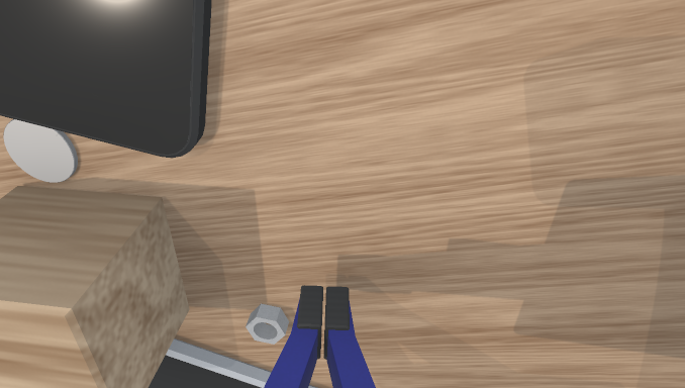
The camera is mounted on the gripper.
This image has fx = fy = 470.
Question: Which is the far one, the coin @ column 40, row 151 or the block @ column 52, row 304? Reply in plain English.
Answer: When the coin @ column 40, row 151 and the block @ column 52, row 304 are compared by camera distance, the farther is the coin.

Question: Which is the far one, the surface at column 435, row 165 or the nut @ column 266, row 329? Reply in plain English.
Answer: When the surface at column 435, row 165 and the nut @ column 266, row 329 are compared by camera distance, the farther is the nut @ column 266, row 329.

Question: Which is the far one, the surface at column 375, row 234 or the surface at column 68, row 345? Reply in plain English.
Answer: When the surface at column 375, row 234 and the surface at column 68, row 345 are compared by camera distance, the farther is the surface at column 375, row 234.

Question: Which is the far one, the surface at column 281, row 183 or the surface at column 185, row 336? Reply in plain English.
Answer: When the surface at column 281, row 183 and the surface at column 185, row 336 are compared by camera distance, the farther is the surface at column 185, row 336.

Question: Which is the far one, the surface at column 387, row 346 or the surface at column 421, row 252? Reply in plain English.
Answer: When the surface at column 387, row 346 and the surface at column 421, row 252 are compared by camera distance, the farther is the surface at column 387, row 346.

